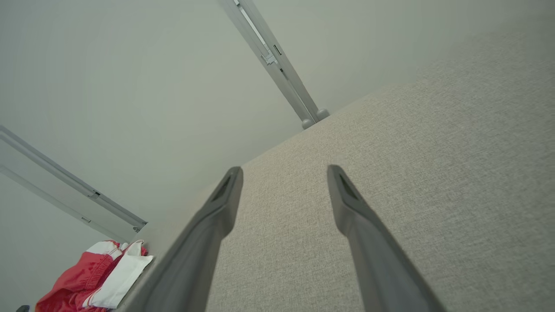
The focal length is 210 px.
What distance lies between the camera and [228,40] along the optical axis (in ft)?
1.972

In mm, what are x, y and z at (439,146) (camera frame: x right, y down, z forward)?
(175, -9, 226)

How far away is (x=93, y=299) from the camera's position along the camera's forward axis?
1.244 ft

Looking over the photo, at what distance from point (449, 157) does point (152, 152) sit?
0.876 metres

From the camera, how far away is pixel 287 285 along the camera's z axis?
0.215 metres

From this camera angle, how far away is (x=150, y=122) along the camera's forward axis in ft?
2.406

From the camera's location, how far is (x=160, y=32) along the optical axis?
0.582 metres

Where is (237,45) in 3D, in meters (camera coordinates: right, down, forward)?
(-0.113, -0.315, 0.609)

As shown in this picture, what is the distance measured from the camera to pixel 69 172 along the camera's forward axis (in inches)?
32.90

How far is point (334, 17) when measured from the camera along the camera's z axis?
22.36 inches

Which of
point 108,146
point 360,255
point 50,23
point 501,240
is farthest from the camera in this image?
point 108,146

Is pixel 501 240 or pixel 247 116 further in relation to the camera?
pixel 247 116

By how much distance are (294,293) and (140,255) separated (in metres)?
0.389

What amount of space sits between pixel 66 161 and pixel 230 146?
2.154ft

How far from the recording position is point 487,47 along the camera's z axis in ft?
0.968

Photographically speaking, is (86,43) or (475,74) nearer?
(475,74)

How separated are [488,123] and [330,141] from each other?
190 millimetres

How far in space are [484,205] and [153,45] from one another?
76.6cm

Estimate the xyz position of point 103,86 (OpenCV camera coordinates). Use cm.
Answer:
(-54.5, -21.8, 65.4)

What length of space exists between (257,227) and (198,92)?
1.747ft

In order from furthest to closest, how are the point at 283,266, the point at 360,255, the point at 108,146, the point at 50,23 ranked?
the point at 108,146
the point at 50,23
the point at 283,266
the point at 360,255

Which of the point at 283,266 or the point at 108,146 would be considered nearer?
the point at 283,266

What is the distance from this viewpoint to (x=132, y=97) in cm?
68.0
